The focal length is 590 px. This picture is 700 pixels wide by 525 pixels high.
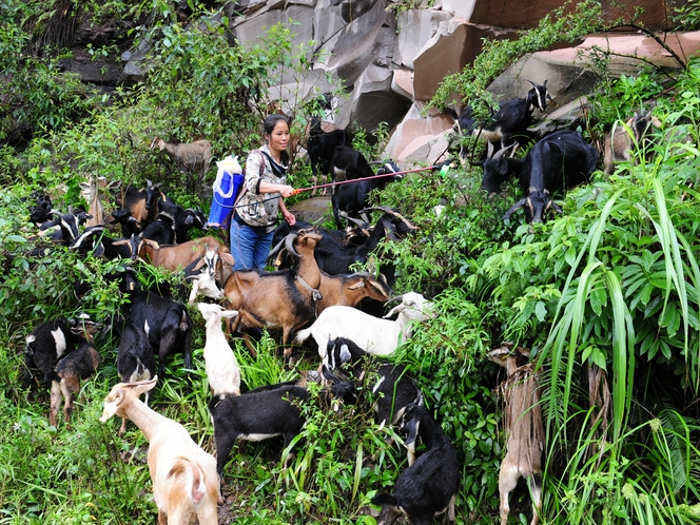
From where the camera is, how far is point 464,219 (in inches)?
184

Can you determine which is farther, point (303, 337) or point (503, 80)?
point (503, 80)

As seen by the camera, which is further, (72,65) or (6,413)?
(72,65)

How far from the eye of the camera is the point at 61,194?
7677mm

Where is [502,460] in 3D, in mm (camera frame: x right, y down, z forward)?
(876, 1139, 3404)

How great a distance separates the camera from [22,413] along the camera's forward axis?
454cm

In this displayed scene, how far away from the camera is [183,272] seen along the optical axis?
5438 millimetres

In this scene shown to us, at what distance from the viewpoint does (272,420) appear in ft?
12.2

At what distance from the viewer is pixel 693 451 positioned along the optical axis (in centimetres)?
305

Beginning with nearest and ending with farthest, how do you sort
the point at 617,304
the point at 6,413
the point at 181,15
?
the point at 617,304 → the point at 6,413 → the point at 181,15

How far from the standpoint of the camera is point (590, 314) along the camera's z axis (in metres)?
3.12

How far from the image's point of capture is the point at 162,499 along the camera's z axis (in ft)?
10.3

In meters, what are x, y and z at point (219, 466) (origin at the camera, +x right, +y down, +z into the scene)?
(-0.83, 1.30, 3.71)

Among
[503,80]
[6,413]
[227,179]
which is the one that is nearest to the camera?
[6,413]

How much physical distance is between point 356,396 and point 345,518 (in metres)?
0.74

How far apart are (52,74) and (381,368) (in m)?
8.93

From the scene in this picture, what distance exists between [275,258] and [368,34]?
6.31m

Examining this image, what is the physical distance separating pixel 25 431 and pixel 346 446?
2.32m

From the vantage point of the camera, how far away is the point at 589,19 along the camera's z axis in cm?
636

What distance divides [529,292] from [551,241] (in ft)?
1.06

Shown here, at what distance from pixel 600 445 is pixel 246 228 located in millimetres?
3666

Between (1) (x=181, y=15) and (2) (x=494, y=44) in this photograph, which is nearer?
(2) (x=494, y=44)

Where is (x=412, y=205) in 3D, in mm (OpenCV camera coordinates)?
(613, -564, 5770)
